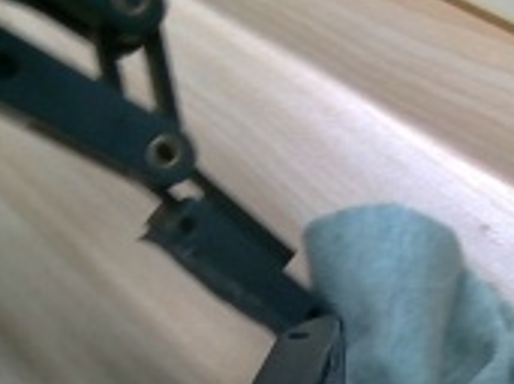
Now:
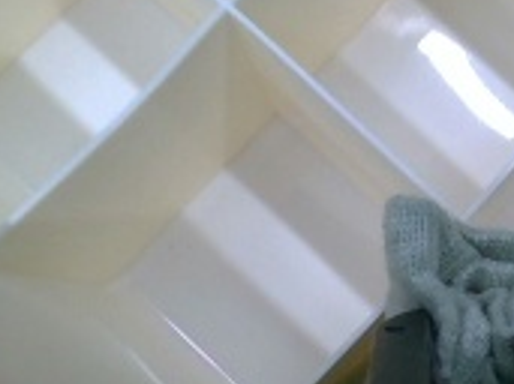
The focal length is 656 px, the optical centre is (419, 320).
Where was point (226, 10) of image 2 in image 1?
out of view
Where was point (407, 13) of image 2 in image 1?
out of view
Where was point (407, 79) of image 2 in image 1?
out of view
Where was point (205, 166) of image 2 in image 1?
out of view
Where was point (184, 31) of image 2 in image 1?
out of view
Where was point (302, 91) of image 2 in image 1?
out of view
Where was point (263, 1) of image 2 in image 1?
out of view
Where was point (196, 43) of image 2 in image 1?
out of view
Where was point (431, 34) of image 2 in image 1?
out of view
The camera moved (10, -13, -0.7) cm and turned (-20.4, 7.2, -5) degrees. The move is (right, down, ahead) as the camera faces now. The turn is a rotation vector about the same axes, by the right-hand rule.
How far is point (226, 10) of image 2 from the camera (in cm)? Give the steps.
In image 1: out of view, so can't triangulate
Depth by eye ≈ 11.5 cm
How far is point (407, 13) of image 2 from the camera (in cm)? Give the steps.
In image 1: out of view, so can't triangulate
Depth by eye ≈ 16.3 cm
